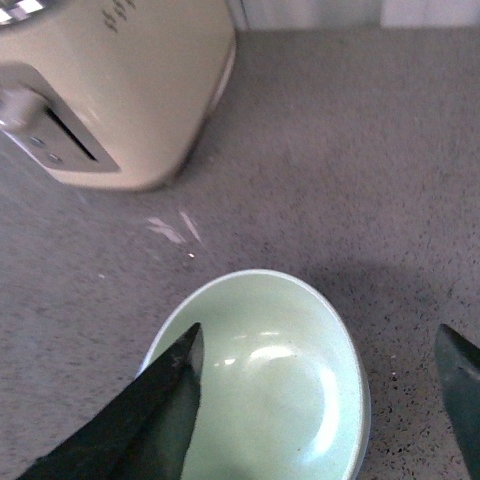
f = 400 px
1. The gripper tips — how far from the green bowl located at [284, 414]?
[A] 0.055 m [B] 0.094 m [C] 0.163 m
[C]
